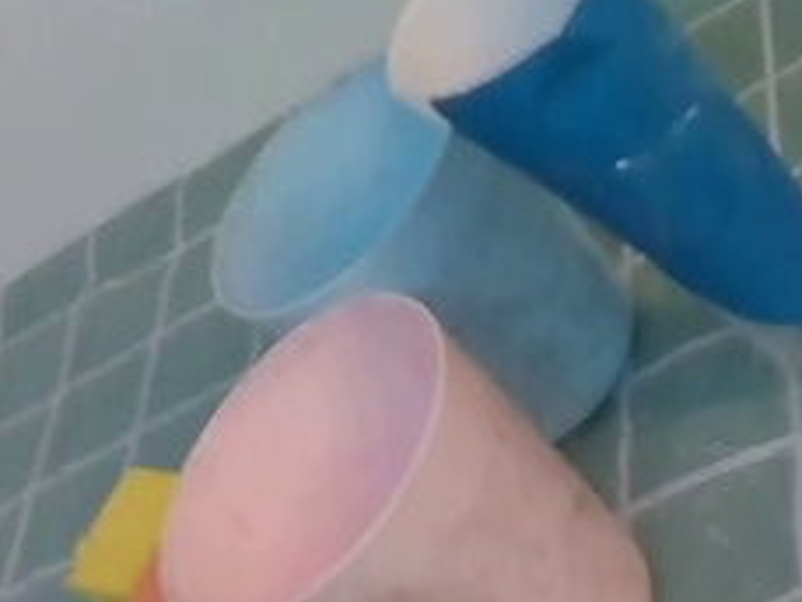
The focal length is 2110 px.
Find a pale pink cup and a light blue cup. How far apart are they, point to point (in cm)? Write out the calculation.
Pale pink cup: at (492, 568), depth: about 42.5 cm
Light blue cup: at (365, 197), depth: about 51.6 cm
Offset in the image plane: about 7.5 cm
Depth offset = 51.6 - 42.5 = 9.1 cm
Straight-line distance = sqrt(offset in the image plane^2 + depth offset^2) = sqrt(7.5^2 + 9.1^2) = 11.8 cm
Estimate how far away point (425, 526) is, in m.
0.411
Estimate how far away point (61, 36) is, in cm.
71.3
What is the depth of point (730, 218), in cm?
43.8
